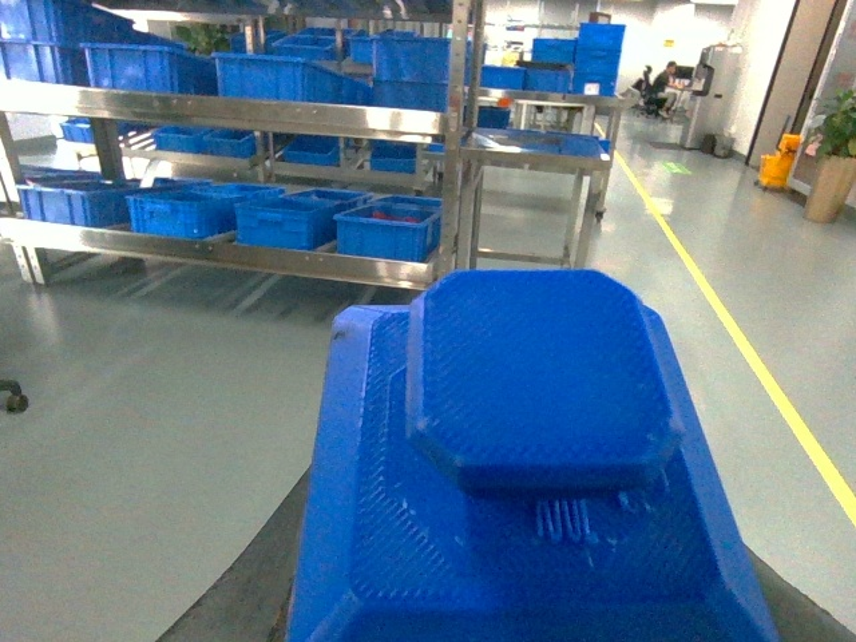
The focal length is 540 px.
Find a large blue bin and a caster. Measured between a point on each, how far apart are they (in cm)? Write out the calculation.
Large blue bin: at (498, 442), depth ≈ 5.9 cm
Caster: at (16, 404), depth ≈ 171.6 cm
Difference across the image ≈ 137.7 cm
Depth difference = 171.6 − 5.9 = 165.7 cm
Straight-line distance = √(difference across the image² + depth difference²) = √(137.7² + 165.7²) = 215.4 cm
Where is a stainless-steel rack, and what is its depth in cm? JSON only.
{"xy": [452, 248], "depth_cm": 215.4}
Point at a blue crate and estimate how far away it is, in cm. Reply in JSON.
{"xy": [135, 67], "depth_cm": 191.9}
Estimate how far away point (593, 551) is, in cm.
6.1
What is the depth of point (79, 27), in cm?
203.5
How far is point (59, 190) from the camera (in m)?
2.18
